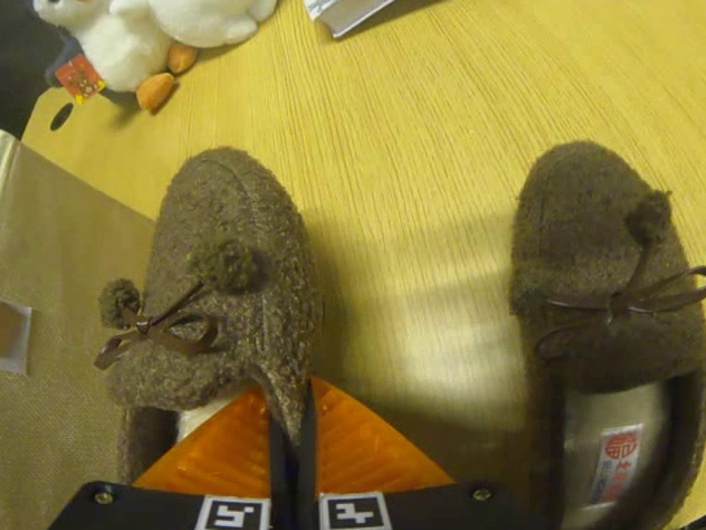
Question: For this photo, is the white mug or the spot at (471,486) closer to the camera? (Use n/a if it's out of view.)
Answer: n/a

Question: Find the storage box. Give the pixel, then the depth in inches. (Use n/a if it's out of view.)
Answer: (21,344), 6 inches

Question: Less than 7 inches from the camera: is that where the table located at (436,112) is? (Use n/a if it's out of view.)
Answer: No.

